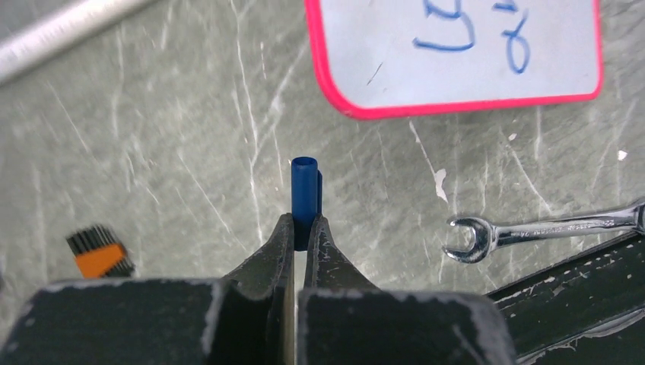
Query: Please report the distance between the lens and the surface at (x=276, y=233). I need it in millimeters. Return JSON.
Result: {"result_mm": 112}
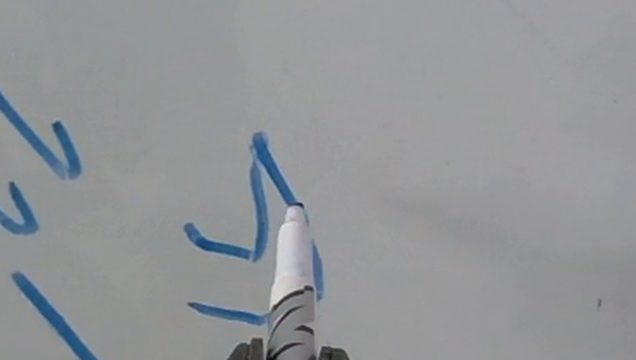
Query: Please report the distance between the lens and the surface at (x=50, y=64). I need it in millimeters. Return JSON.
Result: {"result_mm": 189}
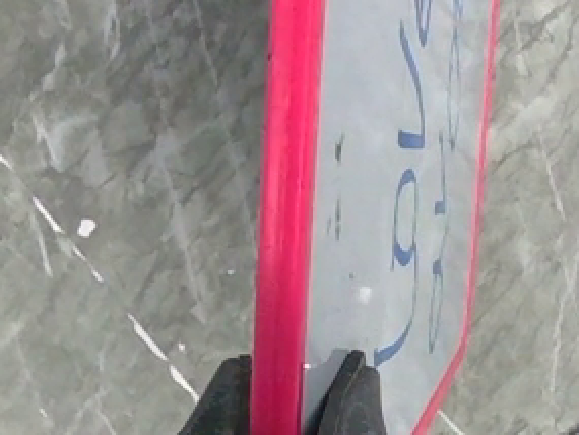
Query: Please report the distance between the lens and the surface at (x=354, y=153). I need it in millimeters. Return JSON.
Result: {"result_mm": 127}
